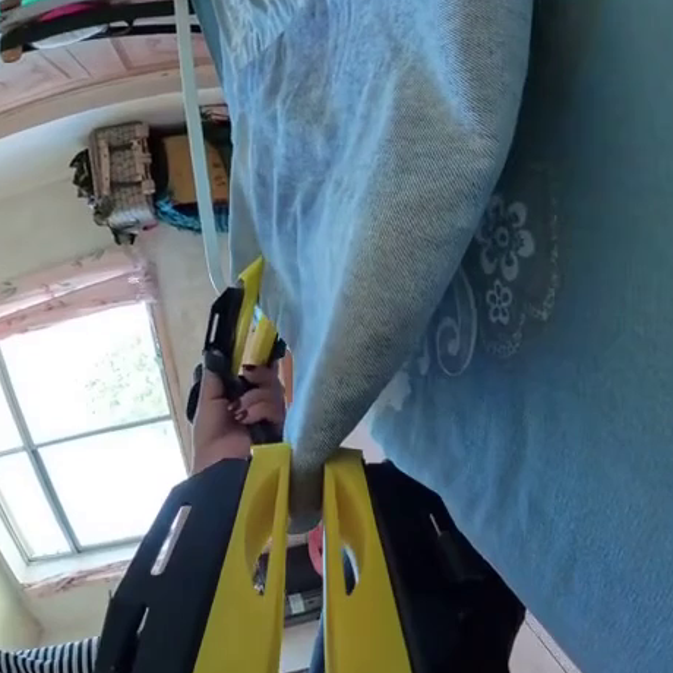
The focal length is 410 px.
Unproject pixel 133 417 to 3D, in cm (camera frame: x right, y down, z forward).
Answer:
(-188.8, 67.7, 348.8)

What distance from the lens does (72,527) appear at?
133.92 inches

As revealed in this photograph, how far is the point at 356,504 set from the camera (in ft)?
0.29

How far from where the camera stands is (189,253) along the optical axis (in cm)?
320.4

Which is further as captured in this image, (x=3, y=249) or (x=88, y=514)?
(x=88, y=514)

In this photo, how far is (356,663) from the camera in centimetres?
5.3

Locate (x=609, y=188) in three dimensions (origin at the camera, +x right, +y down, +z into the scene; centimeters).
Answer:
(9.0, -5.6, 12.2)

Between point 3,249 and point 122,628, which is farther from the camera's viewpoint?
point 3,249

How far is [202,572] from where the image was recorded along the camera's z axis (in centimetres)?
6.8

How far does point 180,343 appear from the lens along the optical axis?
3.29m

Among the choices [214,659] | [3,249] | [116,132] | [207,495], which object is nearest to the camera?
[214,659]

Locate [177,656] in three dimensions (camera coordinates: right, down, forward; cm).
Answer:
(-2.6, 5.1, 5.0)

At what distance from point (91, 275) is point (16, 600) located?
138.59 inches

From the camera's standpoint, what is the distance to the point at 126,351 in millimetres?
3328

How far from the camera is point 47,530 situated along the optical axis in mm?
3299

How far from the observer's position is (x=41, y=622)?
304.7 cm

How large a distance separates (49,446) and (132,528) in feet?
4.16

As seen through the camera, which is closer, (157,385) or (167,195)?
(167,195)

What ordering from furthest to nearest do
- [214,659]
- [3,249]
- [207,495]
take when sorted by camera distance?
[3,249] → [207,495] → [214,659]

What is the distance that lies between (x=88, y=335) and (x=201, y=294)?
104.8 cm

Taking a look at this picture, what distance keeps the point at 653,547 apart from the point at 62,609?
5138 millimetres

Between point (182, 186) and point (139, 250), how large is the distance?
908 mm

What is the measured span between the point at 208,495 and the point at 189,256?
11.115ft
